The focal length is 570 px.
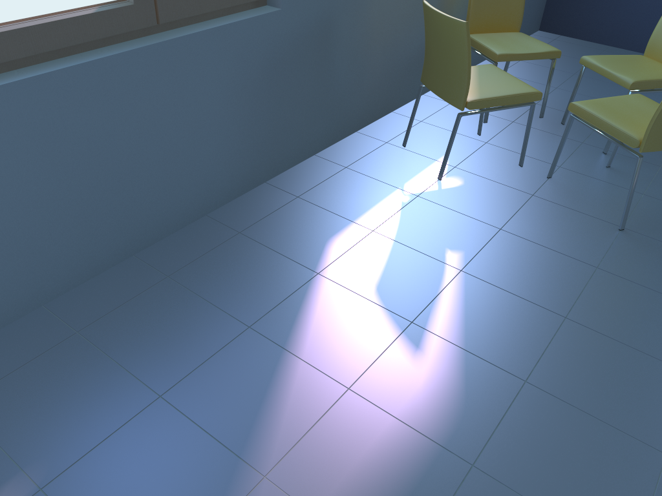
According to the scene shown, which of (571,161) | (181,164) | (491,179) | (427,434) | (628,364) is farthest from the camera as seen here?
(571,161)

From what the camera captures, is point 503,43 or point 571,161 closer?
point 571,161

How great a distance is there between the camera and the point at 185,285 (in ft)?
6.44

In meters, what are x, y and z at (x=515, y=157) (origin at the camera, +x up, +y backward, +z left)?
(0.45, -2.85, -0.92)

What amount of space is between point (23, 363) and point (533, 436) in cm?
144

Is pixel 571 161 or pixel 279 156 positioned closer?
pixel 279 156

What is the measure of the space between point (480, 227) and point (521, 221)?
0.19 m

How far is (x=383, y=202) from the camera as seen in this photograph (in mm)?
2455

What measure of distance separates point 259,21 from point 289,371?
1.30 m

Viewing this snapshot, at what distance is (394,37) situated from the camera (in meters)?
2.94

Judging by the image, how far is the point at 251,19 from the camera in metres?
2.09

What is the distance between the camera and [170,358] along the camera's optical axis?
66.8 inches

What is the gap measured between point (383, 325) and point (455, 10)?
2.32 meters

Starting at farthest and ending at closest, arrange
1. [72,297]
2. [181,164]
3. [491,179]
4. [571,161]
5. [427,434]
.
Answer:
[571,161] > [491,179] > [181,164] > [72,297] > [427,434]

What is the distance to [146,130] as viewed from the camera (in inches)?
75.1

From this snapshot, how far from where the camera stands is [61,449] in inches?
56.7

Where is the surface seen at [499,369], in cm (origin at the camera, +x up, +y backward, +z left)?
(-36, -172, -51)

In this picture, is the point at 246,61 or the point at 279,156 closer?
the point at 246,61

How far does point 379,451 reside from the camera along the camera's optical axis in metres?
1.47

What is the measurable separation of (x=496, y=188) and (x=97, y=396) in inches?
72.9

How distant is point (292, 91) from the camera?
2.45 m

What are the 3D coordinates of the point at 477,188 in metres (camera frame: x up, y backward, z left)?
(0.27, -2.59, -0.66)

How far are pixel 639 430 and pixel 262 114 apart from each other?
67.9 inches
